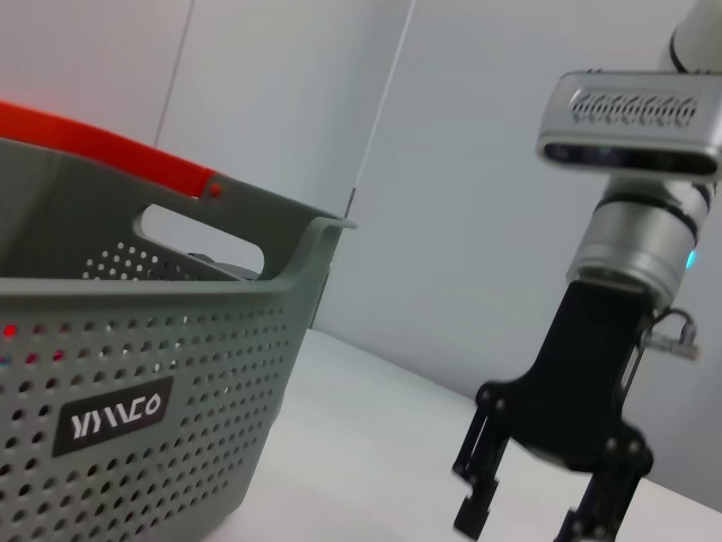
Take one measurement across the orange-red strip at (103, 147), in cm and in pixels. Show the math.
Actual size ≈ 2.2 cm
Edges: (100, 161), (109, 131)
Size in pixels = √((109 - 100)² + (161 - 131)²) = 31 px
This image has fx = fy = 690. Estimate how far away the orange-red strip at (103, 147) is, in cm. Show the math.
Depth = focal length × actual size / size in pixels = 690 × 2.2 / 31 = 49.0 cm
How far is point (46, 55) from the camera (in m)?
0.485
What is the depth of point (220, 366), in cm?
32.6
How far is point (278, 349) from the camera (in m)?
0.378
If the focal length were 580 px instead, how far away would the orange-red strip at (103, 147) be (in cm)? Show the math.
Depth = focal length × actual size / size in pixels = 580 × 2.2 / 31 = 41.2 cm
